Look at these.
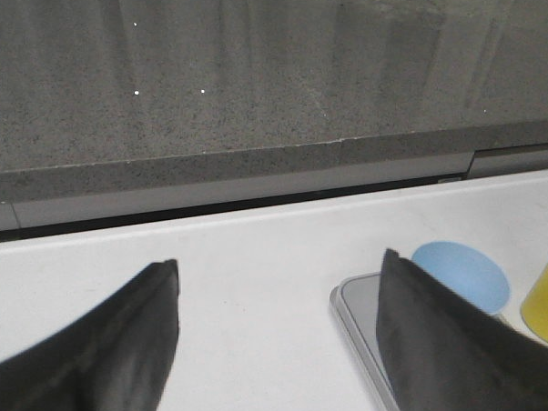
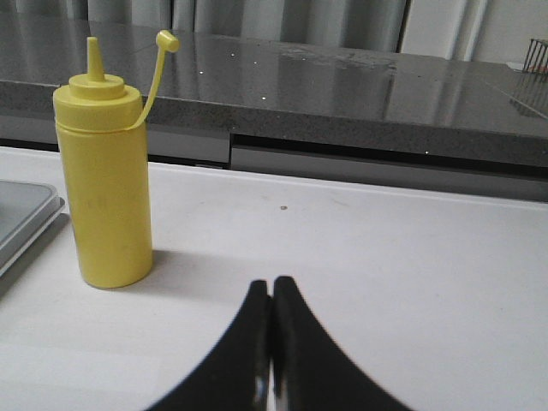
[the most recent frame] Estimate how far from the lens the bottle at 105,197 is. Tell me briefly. Approximately 32.1 cm.
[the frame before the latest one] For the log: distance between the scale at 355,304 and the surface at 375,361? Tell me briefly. Roughly 5.7 cm.
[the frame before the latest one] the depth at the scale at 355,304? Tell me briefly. That's 41.7 cm.
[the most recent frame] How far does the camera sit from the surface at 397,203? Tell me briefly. Close to 55.0 cm.
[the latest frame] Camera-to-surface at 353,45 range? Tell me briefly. Close to 110.1 cm.
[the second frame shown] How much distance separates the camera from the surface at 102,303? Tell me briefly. That's 35.1 cm.
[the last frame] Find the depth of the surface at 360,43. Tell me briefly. That's 109.8 cm.
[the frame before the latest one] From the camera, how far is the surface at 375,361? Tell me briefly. Estimated at 37.5 cm.
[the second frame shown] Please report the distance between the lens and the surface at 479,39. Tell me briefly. 103.7 cm or so.
